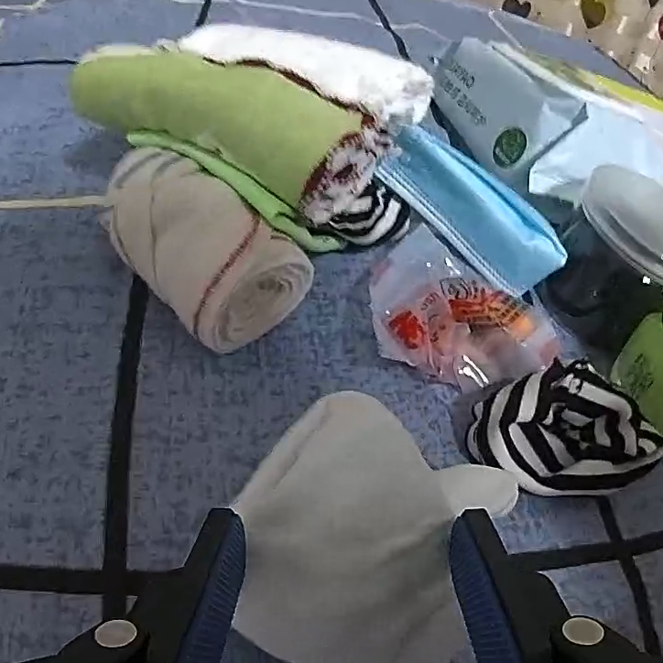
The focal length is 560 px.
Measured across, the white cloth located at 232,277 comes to 4.0 cm.
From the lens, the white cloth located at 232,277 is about 16.1 cm away.
